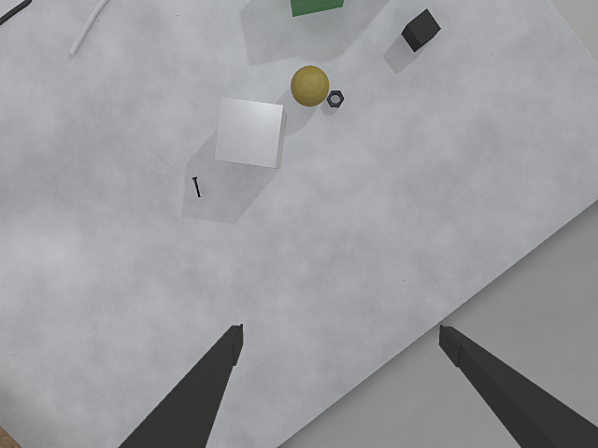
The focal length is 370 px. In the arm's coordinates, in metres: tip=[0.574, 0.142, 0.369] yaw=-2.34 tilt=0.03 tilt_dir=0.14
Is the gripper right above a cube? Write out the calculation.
Cube: pixel (250, 133)
Spot straight below the gripper: (322, 233)
Offset right in the image ~ -0.070 m
Offset up in the image ~ 0.104 m
Image right, in the arm's axes = (cos(yaw), sin(yaw)) = (cos(-2.34), sin(-2.34)) = (-0.696, -0.718)
Image up, in the arm's axes = (-sin(yaw), cos(yaw)) = (0.718, -0.696)
Move = offset right * image right + offset up * image up = -0.070 * (-0.696, -0.718) + 0.104 * (0.718, -0.696) = (0.123, -0.022) m
Goal = tip + move = (0.574, 0.142) + (0.123, -0.022) = (0.697, 0.120) m
Distance to move = sqrt(0.123**2 + (-0.022)**2) = 0.125 m
Lined up (within 0.02 m)? 0.125 >= 0.02, so no
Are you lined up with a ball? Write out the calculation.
Ball: pixel (309, 86)
Spot straight below the gripper: (322, 233)
Offset right in the image ~ -0.015 m
Offset up in the image ~ 0.151 m
Image right, in the arm's axes = (cos(yaw), sin(yaw)) = (cos(-2.34), sin(-2.34)) = (-0.696, -0.718)
Image up, in the arm's axes = (-sin(yaw), cos(yaw)) = (0.718, -0.696)
Move = offset right * image right + offset up * image up = -0.015 * (-0.696, -0.718) + 0.151 * (0.718, -0.696) = (0.119, -0.094) m
Goal = tip + move = (0.574, 0.142) + (0.119, -0.094) = (0.693, 0.048) m
Distance to move = sqrt(0.119**2 + (-0.094)**2) = 0.152 m
Lined up (within 0.02 m)? 0.152 >= 0.02, so no
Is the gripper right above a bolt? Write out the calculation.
Bolt: pixel (196, 186)
Spot straight below the gripper: (322, 233)
Offset right in the image ~ -0.141 m
Offset up in the image ~ 0.053 m
Image right, in the arm's axes = (cos(yaw), sin(yaw)) = (cos(-2.34), sin(-2.34)) = (-0.696, -0.718)
Image up, in the arm's axes = (-sin(yaw), cos(yaw)) = (0.718, -0.696)
Move = offset right * image right + offset up * image up = -0.141 * (-0.696, -0.718) + 0.053 * (0.718, -0.696) = (0.136, 0.064) m
Goal = tip + move = (0.574, 0.142) + (0.136, 0.064) = (0.710, 0.206) m
Distance to move = sqrt(0.136**2 + 0.064**2) = 0.150 m
Lined up (within 0.02 m)? 0.150 >= 0.02, so no
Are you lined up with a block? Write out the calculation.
Block: pixel (420, 30)
Spot straight below the gripper: (322, 233)
Offset right in the image ~ 0.095 m
Offset up in the image ~ 0.207 m
Image right, in the arm's axes = (cos(yaw), sin(yaw)) = (cos(-2.34), sin(-2.34)) = (-0.696, -0.718)
Image up, in the arm's axes = (-sin(yaw), cos(yaw)) = (0.718, -0.696)
Move = offset right * image right + offset up * image up = 0.095 * (-0.696, -0.718) + 0.207 * (0.718, -0.696) = (0.083, -0.212) m
Goal = tip + move = (0.574, 0.142) + (0.083, -0.212) = (0.657, -0.070) m
Distance to move = sqrt(0.083**2 + (-0.212)**2) = 0.228 m
Lined up (within 0.02 m)? 0.228 >= 0.02, so no
